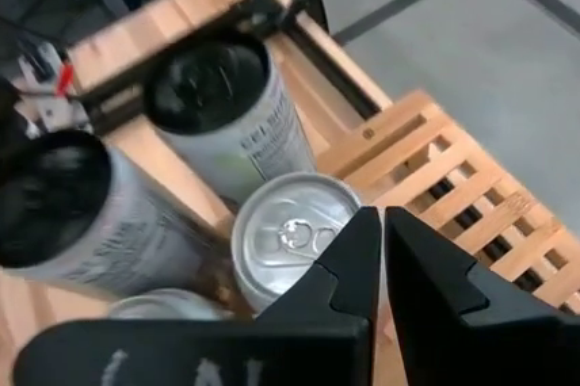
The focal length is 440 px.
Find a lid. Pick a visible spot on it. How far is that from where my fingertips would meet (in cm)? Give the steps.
Where the fingertips would meet: at (390, 229), depth ~ 10.9 cm
Lid: at (203, 88), depth ~ 17.4 cm
Ahead = object depth - fingertip depth = 17.4 - 10.9 = 6.5 cm
Right of the fingertips ~ -6.7 cm
Down from the fingertips ~ -4.4 cm
Distance = sqrt(ahead**2 + right**2 + down**2) = sqrt(6.5**2 + (-6.7)**2 + (-4.4)**2) = 10.3 cm
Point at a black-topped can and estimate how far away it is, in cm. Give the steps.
Position in the image: (80, 225)
Edges: (94, 289), (121, 153)
Size in pixels = sqrt((121 - 94)**2 + (289 - 153)**2) = 139 px
Real size ~ 5.2 cm
Distance = focal length * real size / size in pixels = 440 * 5.2 / 139 = 16.5 cm
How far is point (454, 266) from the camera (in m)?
0.073
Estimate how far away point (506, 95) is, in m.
1.506
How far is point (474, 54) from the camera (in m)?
1.605
